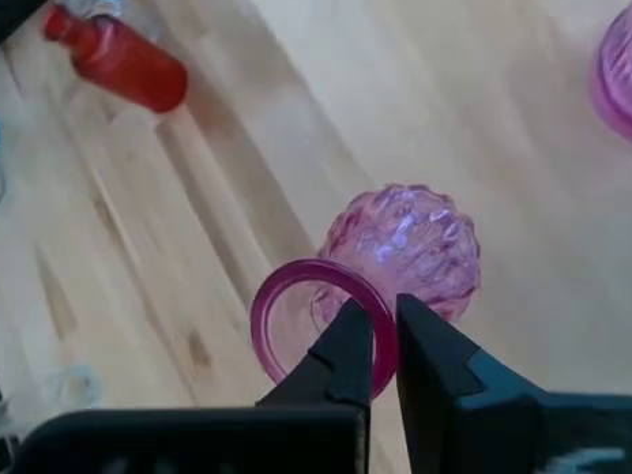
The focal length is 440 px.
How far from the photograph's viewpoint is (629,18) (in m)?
0.172

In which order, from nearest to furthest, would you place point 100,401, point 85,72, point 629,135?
point 629,135, point 85,72, point 100,401

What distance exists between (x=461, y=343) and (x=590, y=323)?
6.12 inches

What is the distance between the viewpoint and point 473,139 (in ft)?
0.713

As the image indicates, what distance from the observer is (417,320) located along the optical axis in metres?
0.088

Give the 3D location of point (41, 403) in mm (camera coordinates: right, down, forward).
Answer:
(-298, 182, 492)

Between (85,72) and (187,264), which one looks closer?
(85,72)

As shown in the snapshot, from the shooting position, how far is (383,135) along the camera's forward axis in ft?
0.766

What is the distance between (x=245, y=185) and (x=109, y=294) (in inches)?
7.50

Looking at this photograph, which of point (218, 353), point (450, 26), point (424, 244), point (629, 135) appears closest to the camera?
point (424, 244)

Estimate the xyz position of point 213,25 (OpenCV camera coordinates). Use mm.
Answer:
(-102, -212, 449)

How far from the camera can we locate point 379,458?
366mm

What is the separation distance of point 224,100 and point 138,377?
0.291m

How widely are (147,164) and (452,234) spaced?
1.303 ft

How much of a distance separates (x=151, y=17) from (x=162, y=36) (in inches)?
1.09

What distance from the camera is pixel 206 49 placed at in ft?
1.476

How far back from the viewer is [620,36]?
6.85 inches

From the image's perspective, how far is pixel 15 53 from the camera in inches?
21.30

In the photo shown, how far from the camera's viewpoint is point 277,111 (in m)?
0.419

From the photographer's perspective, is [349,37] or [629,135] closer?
[629,135]

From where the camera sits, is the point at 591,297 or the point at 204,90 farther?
the point at 204,90

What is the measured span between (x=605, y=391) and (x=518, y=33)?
17.5 centimetres

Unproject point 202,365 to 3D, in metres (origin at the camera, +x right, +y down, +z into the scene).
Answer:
(-0.108, 0.124, 0.429)
